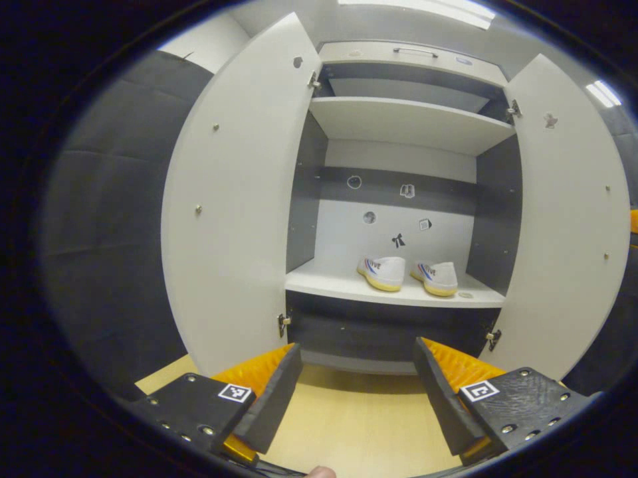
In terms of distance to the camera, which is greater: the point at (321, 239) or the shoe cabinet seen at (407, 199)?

The point at (321, 239)

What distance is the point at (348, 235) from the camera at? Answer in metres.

0.681 metres

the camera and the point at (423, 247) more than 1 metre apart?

No

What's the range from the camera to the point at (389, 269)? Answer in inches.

18.4 inches

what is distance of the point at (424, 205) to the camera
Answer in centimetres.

59.4 centimetres

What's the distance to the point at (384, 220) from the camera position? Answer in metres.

0.639 metres

